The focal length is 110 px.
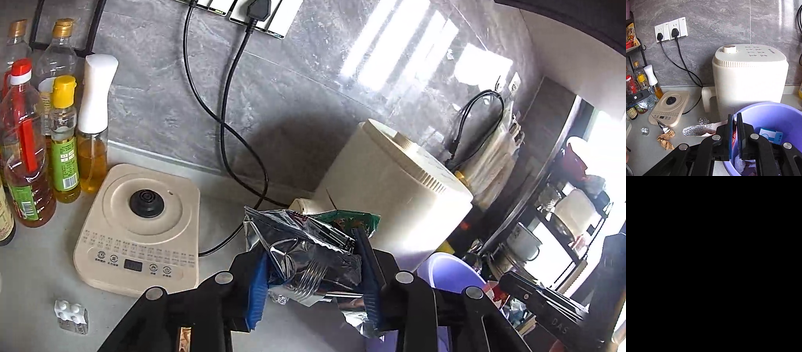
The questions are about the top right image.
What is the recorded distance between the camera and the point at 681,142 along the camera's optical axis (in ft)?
1.119

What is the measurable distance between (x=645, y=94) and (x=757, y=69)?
24.3cm

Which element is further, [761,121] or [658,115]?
[658,115]

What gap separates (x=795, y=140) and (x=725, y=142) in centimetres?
22.9

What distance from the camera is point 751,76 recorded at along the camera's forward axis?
0.698 ft

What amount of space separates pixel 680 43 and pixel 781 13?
1.458ft

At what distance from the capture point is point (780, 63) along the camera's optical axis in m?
0.196

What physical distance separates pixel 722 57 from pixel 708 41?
21.7 centimetres

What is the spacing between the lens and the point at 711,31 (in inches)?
15.26

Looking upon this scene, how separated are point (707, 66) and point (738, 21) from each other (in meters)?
0.234

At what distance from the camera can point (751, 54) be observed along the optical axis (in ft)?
0.796

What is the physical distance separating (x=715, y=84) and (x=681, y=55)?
27.1cm

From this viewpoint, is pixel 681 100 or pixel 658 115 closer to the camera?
pixel 658 115

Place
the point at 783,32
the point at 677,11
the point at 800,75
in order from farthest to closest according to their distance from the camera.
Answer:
the point at 800,75
the point at 677,11
the point at 783,32

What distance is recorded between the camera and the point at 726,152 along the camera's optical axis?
64 mm

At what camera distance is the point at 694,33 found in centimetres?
40.4

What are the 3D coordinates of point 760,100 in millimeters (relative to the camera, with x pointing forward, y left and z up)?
(240, -110, -30)

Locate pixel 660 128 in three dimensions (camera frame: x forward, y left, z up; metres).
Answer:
(0.402, 0.238, -0.171)

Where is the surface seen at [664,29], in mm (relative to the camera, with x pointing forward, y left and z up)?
(397, 236, 257)

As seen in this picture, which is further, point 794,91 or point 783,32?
point 794,91

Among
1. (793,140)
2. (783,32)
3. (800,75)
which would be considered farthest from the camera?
(800,75)

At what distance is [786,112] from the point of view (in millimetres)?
201

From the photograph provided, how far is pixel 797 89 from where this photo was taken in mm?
430
